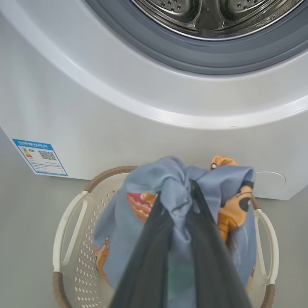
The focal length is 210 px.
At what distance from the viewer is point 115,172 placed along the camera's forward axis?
1.170 ft

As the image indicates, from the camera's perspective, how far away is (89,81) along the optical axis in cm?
26.9

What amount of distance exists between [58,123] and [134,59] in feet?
0.509

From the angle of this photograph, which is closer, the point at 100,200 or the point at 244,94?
the point at 244,94

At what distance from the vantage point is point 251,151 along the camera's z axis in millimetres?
339

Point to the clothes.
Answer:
[169,175]

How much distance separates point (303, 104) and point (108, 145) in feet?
0.972

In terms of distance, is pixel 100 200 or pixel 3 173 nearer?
pixel 100 200

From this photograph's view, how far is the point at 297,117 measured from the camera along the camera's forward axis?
0.265 metres

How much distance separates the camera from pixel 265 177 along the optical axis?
40.2 cm

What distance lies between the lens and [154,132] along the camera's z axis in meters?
0.324

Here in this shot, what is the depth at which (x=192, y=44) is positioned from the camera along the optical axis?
0.791 ft

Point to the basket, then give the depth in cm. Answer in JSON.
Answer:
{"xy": [68, 226], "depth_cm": 30.5}

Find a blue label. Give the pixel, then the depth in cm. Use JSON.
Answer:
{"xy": [39, 157], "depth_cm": 41.7}

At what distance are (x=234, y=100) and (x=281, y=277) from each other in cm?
36.2

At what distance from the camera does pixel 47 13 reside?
217 millimetres

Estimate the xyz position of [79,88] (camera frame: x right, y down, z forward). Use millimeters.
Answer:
(-91, -80, 271)

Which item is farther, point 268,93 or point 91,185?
point 91,185

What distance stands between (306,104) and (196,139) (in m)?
0.161

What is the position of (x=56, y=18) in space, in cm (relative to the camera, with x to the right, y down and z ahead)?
(-9.7, -13.5, 21.9)
